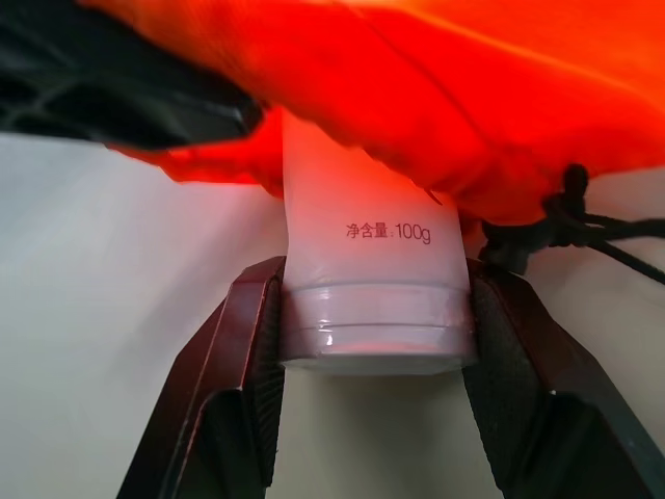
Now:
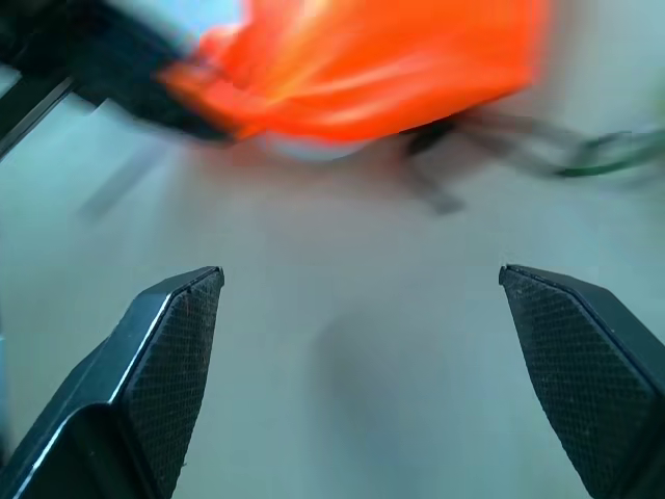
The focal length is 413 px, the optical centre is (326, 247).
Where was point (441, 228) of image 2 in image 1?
hidden
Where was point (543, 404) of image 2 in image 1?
on the gripper
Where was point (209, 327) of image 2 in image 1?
on the gripper
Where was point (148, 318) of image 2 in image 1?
on the gripper
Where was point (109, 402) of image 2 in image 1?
on the gripper
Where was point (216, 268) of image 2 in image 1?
on the gripper
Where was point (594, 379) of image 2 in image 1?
on the gripper
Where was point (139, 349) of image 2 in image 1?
on the gripper
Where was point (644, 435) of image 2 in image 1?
on the gripper
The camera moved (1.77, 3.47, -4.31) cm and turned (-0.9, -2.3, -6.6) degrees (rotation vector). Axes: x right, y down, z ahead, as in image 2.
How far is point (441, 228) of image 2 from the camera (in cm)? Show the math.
Same point in image 1: hidden, so can't triangulate
Depth by eye ≈ 14.2 cm
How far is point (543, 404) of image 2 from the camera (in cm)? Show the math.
Same point in image 1: it moves with the camera, so can't triangulate
Depth by eye ≈ 8.2 cm
